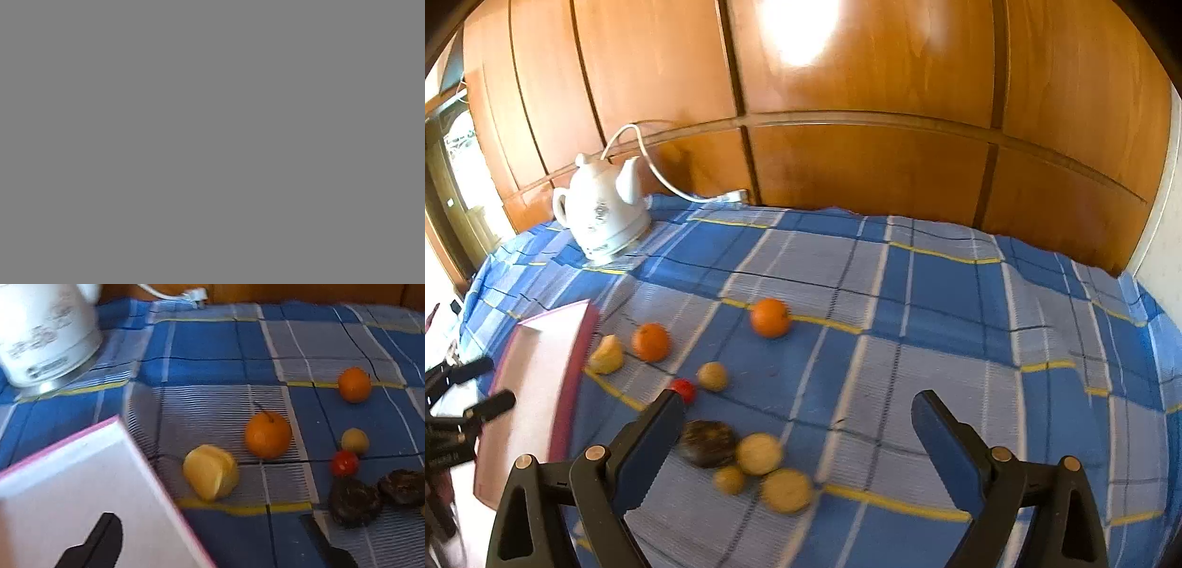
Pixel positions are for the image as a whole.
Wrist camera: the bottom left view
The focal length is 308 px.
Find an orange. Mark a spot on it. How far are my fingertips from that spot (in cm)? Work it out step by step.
Where the fingertips would meet: at (205, 516), depth: about 13.1 cm
Orange: at (267, 433), depth: about 25.4 cm
Forward = object depth - fingertip depth = 25.4 - 13.1 = 12.3 cm
Right of the fingertips: about 5.2 cm
Down from the fingertips: about -3.7 cm
Distance = sqrt(forward^2 + right^2 + down^2) = sqrt(12.3^2 + 5.2^2 + (-3.7)^2) = 13.9 cm
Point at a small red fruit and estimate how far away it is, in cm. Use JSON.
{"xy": [344, 463], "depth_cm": 24.1}
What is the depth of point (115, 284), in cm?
46.9
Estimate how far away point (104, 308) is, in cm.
48.7
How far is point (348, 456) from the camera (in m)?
0.244
